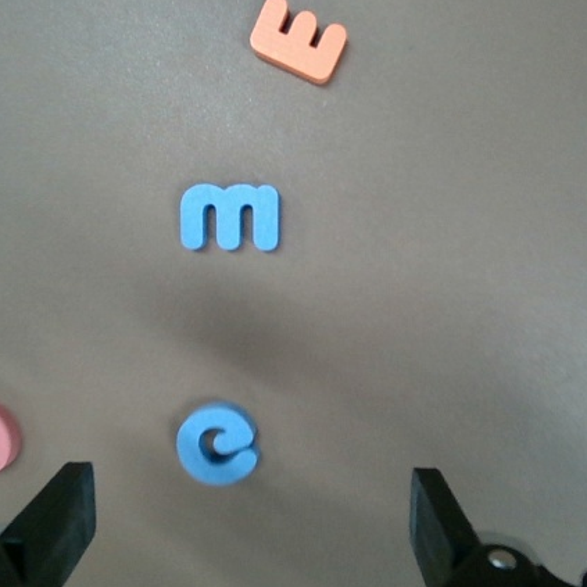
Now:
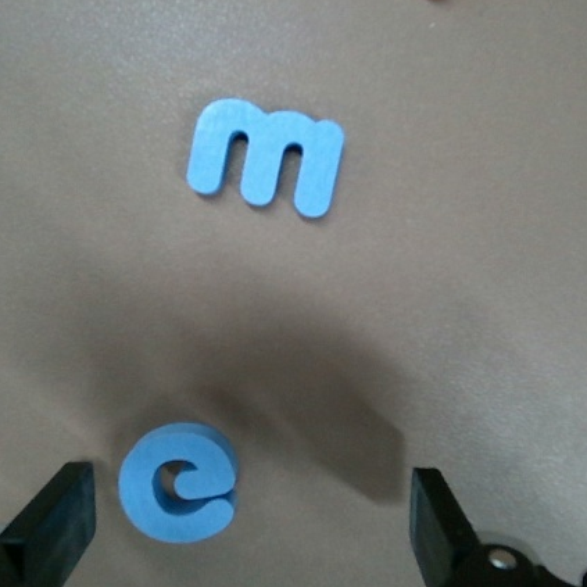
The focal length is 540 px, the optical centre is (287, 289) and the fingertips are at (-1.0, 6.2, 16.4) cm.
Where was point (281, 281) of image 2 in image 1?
[258, 296]
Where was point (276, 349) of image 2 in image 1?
[266, 342]
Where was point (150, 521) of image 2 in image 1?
[202, 472]
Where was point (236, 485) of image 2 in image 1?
[255, 439]
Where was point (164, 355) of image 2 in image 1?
[192, 359]
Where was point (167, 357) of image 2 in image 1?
[194, 360]
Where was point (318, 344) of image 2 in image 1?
[294, 335]
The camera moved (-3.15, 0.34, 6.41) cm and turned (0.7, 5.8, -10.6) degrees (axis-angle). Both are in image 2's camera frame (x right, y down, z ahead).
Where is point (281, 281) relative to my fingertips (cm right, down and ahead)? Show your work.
Same point in image 1: (258, 296)
Lens distortion: small
With the camera's turn undone = (258, 296) rotated by (-0.7, -5.8, 10.6) degrees = (202, 292)
Shift in x = 202 - 281 = -79 px
Pixels from centre = 202 - 287 = -85 px
Depth = (focal length * move right - pixels from centre * move ahead) / shift = (540 * (-3.15) - (-85) * 6.41) / (-79) = (-1701 - (-544.85)) / (-79) = -1156.15 / (-79) = 14.6 cm
Right of the camera = (x - centre x) * depth / focal length = (281 - 287) * 14.6 / 540 = -0.2 cm
Down from the camera = (y - centre y) * depth / focal length = (281 - 289) * 14.6 / 540 = -0.2 cm
From the fingertips = (right, down, depth) - fingertips = (-0.2, -0.2, 14.6) - (-1.0, 6.2, 16.4) = (0.8, -6.4, -1.8) cm
Between the fingers? no
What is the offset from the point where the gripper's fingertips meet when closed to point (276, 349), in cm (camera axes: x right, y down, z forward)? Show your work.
Same point in image 1: (266, 342)
Lens distortion: small
With the camera's turn undone = (266, 342) rotated by (-0.7, -5.8, 10.6) degrees = (201, 339)
Shift in x = 201 - 276 = -75 px
Pixels from centre = 201 - 287 = -86 px
Depth = (focal length * move right - pixels from centre * move ahead) / shift = (540 * (-3.15) - (-86) * 6.41) / (-75) = (-1701 - (-551.26)) / (-75) = -1149.74 / (-75) = 15.3 cm
Right of the camera = (x - centre x) * depth / focal length = (276 - 287) * 15.3 / 540 = -0.3 cm
Down from the camera = (y - centre y) * depth / focal length = (349 - 289) * 15.3 / 540 = 1.7 cm
From the fingertips = (right, down, depth) - fingertips = (-0.3, 1.7, 15.3) - (-1.0, 6.2, 16.4) = (0.7, -4.5, -1.1) cm
Between the fingers? no
